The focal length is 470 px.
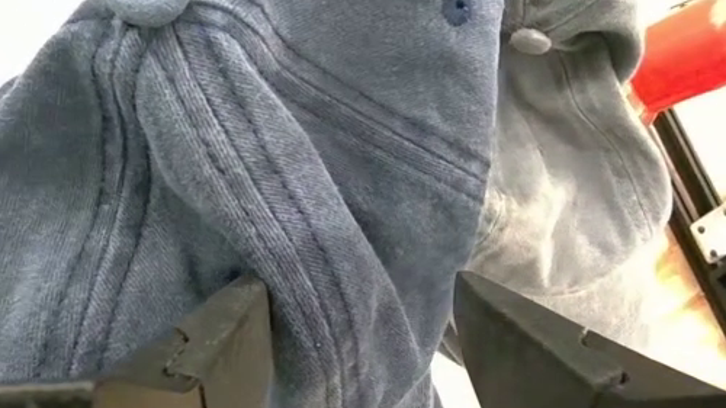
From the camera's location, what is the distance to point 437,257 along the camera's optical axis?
12.5 cm

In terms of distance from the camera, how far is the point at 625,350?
0.233ft

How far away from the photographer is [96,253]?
0.103 meters

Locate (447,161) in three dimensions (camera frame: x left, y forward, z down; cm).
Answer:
(-2.2, 12.4, -1.1)

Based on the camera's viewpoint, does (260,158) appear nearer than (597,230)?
Yes

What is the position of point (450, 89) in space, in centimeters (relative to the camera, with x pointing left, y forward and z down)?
(-2.3, 12.5, -3.0)

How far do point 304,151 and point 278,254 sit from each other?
24mm

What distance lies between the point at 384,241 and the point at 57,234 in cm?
7.9

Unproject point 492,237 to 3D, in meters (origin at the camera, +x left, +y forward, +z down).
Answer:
(-0.054, 0.204, 0.014)

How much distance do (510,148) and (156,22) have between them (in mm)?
164

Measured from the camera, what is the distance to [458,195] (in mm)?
124

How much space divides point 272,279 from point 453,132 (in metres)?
0.061

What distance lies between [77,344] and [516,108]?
20.0cm

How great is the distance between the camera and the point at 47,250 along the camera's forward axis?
103mm

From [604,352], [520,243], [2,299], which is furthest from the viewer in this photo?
[520,243]

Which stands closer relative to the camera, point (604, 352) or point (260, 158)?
point (604, 352)

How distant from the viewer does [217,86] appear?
104 millimetres

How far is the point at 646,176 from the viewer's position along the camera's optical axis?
0.210m

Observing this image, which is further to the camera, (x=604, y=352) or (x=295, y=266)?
(x=295, y=266)

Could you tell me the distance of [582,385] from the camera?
63 millimetres

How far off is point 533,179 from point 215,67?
6.11 inches

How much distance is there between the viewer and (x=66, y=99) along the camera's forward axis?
105 millimetres

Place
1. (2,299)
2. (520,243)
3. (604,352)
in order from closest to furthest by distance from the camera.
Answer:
(604,352) → (2,299) → (520,243)
